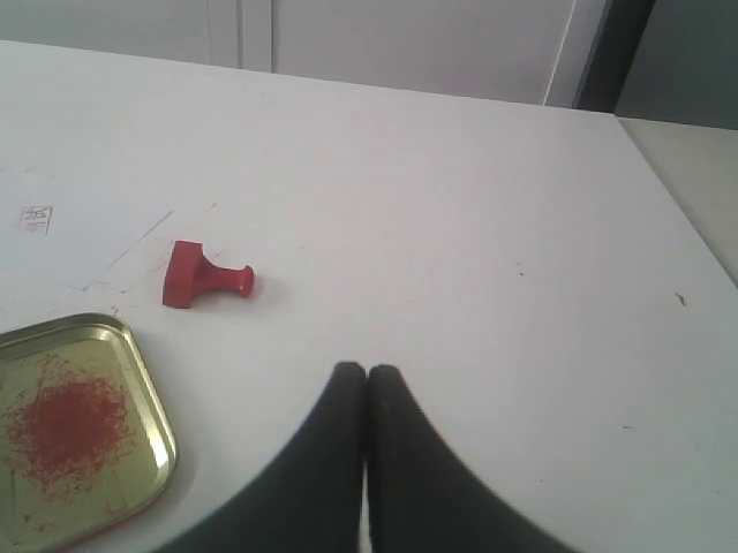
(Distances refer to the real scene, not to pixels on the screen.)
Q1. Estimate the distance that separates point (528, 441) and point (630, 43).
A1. 73 cm

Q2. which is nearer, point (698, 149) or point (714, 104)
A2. Point (698, 149)

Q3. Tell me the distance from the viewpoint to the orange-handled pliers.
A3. Not visible

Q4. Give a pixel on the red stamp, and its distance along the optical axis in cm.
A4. (204, 277), 37 cm

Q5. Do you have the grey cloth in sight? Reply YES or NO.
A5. NO

